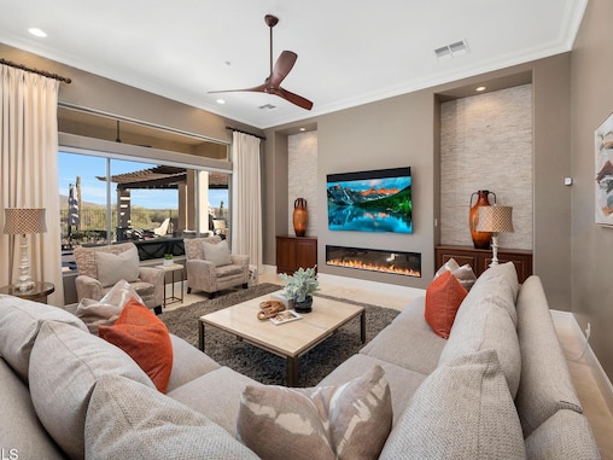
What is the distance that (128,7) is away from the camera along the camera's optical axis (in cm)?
259

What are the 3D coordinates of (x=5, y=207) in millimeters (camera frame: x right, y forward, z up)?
(-3058, 3024, 249)

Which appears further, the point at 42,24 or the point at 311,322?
the point at 42,24

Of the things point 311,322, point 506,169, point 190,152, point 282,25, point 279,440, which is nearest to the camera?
point 279,440

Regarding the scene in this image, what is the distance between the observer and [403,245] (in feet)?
13.9

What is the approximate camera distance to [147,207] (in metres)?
4.49

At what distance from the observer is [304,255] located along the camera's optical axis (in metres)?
5.40

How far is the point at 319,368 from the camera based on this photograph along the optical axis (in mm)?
2259

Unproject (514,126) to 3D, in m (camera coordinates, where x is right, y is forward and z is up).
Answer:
(2.78, 3.61, 1.39)

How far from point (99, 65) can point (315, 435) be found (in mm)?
4638

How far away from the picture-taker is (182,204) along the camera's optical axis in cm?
496

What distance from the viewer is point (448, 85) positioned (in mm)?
3724

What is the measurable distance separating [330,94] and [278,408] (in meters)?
4.59

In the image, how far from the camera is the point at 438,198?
4.10 metres

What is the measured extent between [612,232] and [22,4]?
200 inches

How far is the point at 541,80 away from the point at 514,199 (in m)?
1.43

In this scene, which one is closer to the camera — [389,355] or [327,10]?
[389,355]

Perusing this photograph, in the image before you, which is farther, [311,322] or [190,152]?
[190,152]

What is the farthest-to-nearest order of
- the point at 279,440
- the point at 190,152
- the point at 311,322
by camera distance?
the point at 190,152, the point at 311,322, the point at 279,440

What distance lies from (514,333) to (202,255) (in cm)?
423

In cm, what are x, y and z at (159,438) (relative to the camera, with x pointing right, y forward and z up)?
(-28, 58, -41)

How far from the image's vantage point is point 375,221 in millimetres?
4446

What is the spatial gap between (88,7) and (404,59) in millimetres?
3302
